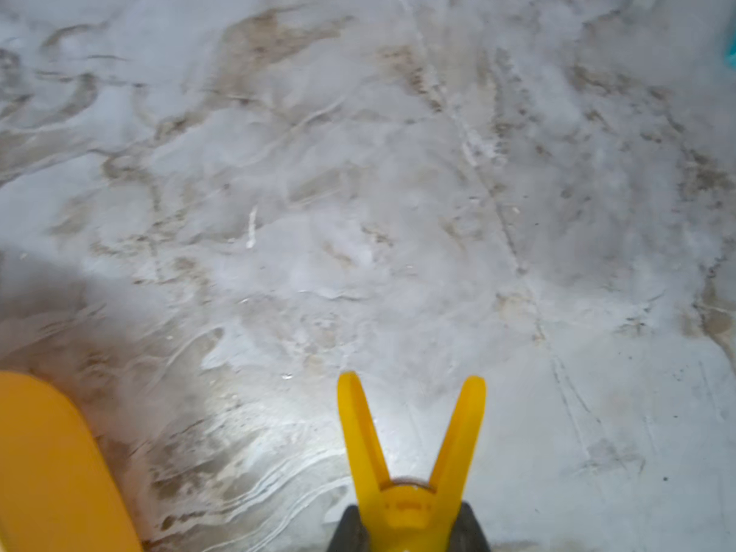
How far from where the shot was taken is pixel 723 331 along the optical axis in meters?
0.17

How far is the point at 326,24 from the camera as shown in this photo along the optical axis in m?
0.18

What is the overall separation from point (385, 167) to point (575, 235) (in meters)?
0.09

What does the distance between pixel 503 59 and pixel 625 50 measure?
0.05 m

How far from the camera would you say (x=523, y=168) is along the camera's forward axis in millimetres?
175

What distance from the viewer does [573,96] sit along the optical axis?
17.0 centimetres

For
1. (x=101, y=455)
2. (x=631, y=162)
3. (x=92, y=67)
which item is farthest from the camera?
(x=101, y=455)

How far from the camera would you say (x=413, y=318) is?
7.45 inches

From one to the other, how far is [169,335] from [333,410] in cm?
8.5

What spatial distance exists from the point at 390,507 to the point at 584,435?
144 millimetres

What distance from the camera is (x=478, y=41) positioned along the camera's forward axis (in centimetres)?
17.3

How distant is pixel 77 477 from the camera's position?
190 mm

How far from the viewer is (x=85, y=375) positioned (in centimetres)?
21.5

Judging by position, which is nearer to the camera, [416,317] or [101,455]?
[416,317]

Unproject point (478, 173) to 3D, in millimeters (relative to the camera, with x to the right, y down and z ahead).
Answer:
(50, -42, 178)

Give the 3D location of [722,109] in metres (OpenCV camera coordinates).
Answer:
(0.151, -0.066, 0.161)

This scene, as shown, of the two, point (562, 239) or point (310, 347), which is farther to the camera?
point (310, 347)

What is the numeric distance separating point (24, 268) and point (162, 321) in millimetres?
69

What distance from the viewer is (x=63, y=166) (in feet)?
0.67

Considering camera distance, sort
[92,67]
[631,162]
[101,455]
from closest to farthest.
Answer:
[631,162], [92,67], [101,455]

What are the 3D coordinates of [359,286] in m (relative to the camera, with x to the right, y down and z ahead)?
(-0.003, 0.005, 0.191)

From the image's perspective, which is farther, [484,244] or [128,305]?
[128,305]

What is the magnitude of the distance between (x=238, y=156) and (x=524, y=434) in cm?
17.9
